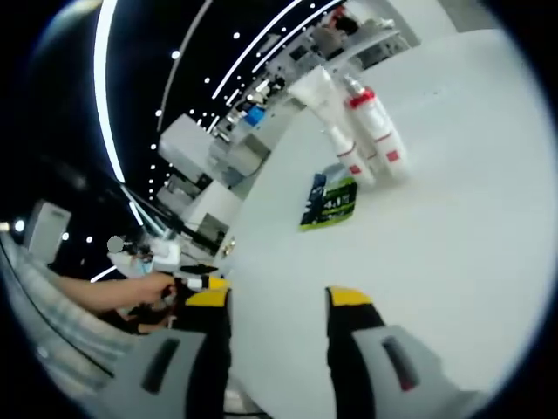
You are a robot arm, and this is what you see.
Prompt: Pick the farther one: the spot at pixel [357, 179] or the spot at pixel [180, 139].
Response: the spot at pixel [180, 139]

Prompt: does the spot at pixel [374, 228] sit closer to the lens than the spot at pixel [376, 104] does
Response: no

Prompt: Need depth of the spot at pixel [199, 277] from the camera.
Response: ~38.7 cm

